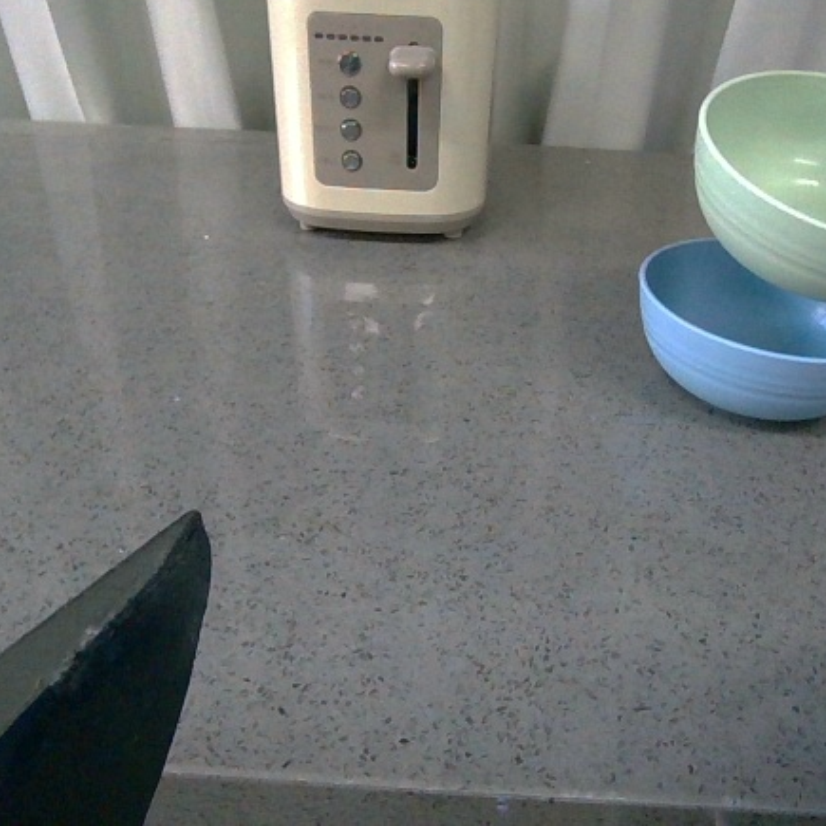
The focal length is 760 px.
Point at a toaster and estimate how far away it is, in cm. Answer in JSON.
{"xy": [382, 23], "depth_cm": 46.7}
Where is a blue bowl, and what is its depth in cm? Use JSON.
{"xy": [775, 331], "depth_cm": 43.3}
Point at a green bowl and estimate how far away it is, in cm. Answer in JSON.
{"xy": [792, 131], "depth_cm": 40.2}
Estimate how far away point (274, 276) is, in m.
0.504
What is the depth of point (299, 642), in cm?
26.2
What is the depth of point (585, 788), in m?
0.223
